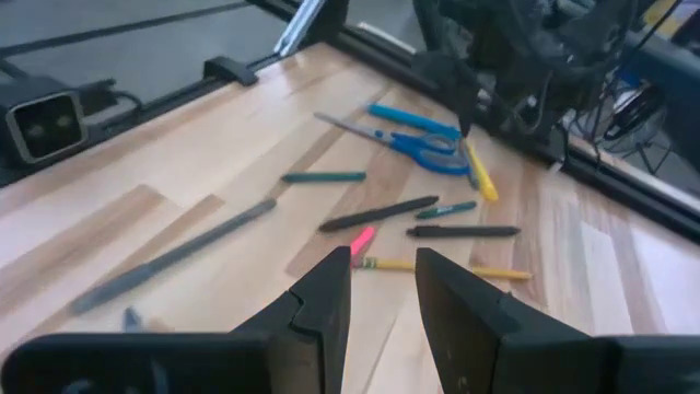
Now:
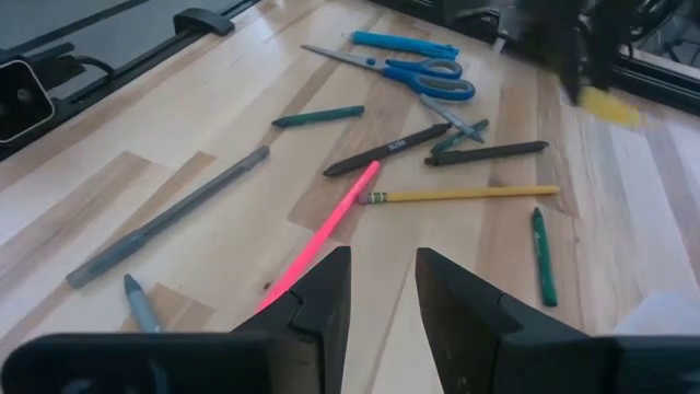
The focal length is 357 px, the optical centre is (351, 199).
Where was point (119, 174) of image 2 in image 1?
[134, 206]
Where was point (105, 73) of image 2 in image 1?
[134, 107]
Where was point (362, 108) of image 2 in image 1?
[364, 175]
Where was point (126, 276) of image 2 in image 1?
[128, 308]
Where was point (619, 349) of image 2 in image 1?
on the gripper
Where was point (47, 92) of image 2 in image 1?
[82, 120]
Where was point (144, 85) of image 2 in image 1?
[169, 123]
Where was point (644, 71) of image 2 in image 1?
[613, 175]
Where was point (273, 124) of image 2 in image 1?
[281, 178]
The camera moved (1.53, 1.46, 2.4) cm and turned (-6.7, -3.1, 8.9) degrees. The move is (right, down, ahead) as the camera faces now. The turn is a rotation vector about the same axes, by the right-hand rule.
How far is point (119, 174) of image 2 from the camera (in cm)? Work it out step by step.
Match in image 1: (134, 206)
Lens distortion: small
Corrected for the turn = (134, 206) rotated by (6.7, 3.1, -8.9) degrees = (160, 196)
Disparity in x = 160 - 119 = 41 px
Pixels from centre = 160 - 351 = -191 px
Depth = (focal length * move right - pixels from centre * move ahead) / disparity = (357 * 1.53 - (-191) * 2.4) / 41 = (546.21 - (-458.4)) / 41 = 1004.61 / 41 = 24.5 cm
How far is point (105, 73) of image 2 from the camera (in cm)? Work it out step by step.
Match in image 1: (134, 107)
Lens distortion: small
Corrected for the turn = (134, 107) rotated by (6.7, 3.1, -8.9) degrees = (139, 99)
Disparity in x = 139 - 105 = 34 px
Pixels from centre = 139 - 351 = -212 px
Depth = (focal length * move right - pixels from centre * move ahead) / disparity = (357 * 1.53 - (-212) * 2.4) / 34 = (546.21 - (-508.8)) / 34 = 1055.01 / 34 = 31.0 cm
